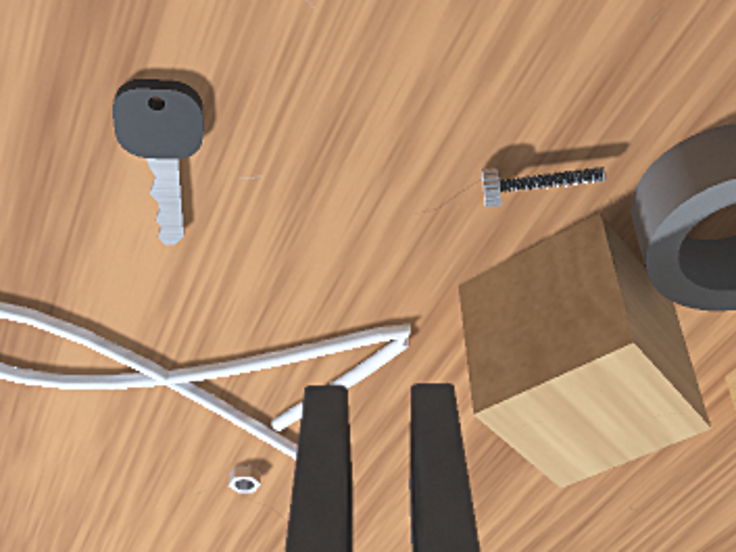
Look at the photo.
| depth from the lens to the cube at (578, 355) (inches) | 10.1 |
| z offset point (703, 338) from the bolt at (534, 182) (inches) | 2.2 |
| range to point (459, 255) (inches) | 11.4 |
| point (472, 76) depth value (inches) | 9.7 |
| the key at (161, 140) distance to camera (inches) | 10.0 |
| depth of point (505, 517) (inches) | 15.4 |
